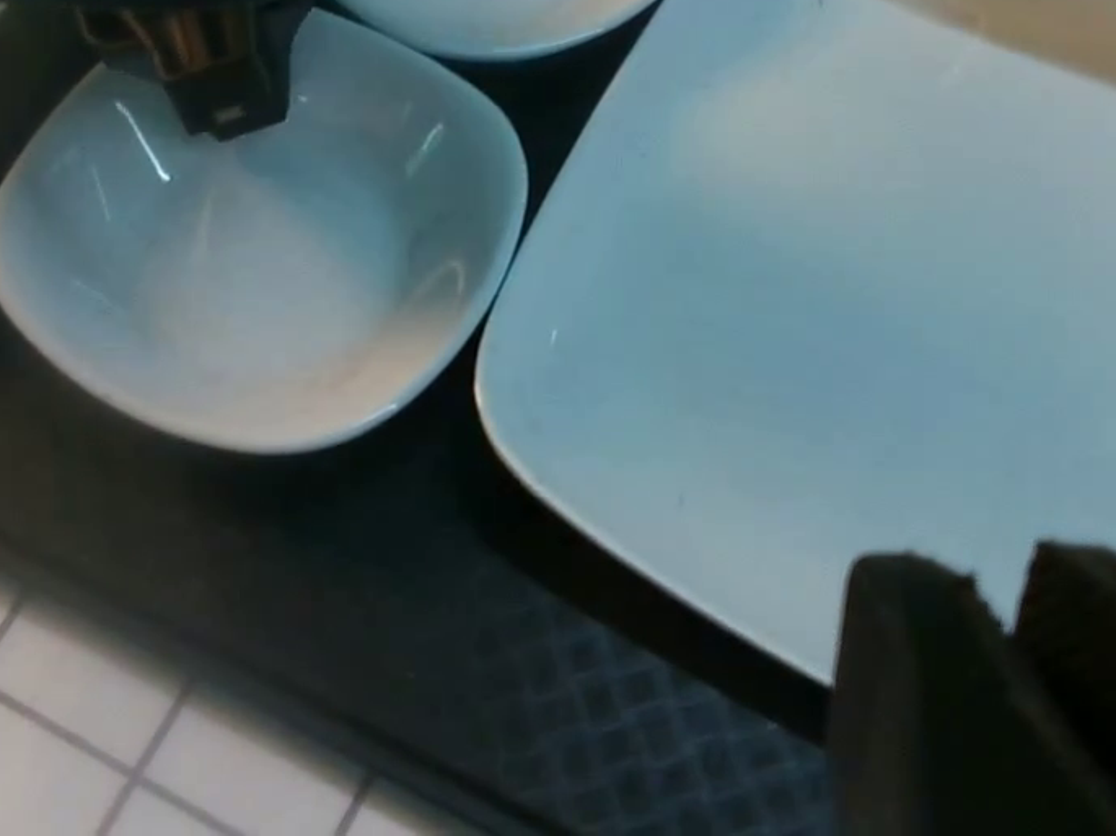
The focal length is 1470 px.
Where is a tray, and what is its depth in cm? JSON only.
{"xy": [354, 577], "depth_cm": 36.1}
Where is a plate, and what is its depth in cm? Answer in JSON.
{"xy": [983, 279], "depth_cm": 39.8}
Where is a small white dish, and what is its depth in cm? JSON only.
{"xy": [245, 279], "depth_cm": 40.0}
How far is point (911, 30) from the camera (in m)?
0.438
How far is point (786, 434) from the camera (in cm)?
37.7
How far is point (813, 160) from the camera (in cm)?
41.7
